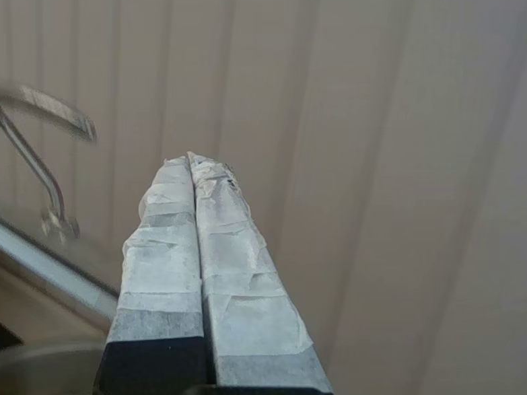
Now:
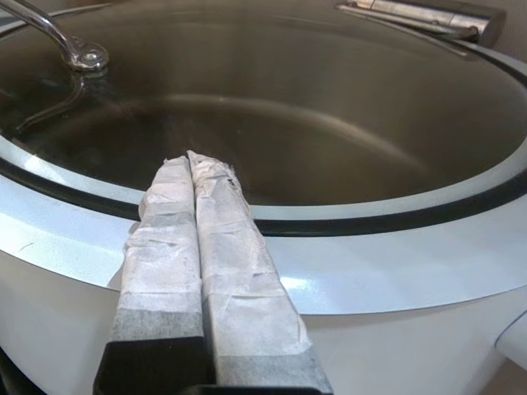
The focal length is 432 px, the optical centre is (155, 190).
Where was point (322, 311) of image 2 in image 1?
out of view
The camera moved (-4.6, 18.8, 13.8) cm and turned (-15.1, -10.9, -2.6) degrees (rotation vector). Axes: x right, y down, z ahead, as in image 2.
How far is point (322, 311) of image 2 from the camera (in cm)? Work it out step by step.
In image 1: out of view, so can't triangulate
Estimated depth: about 11.9 cm
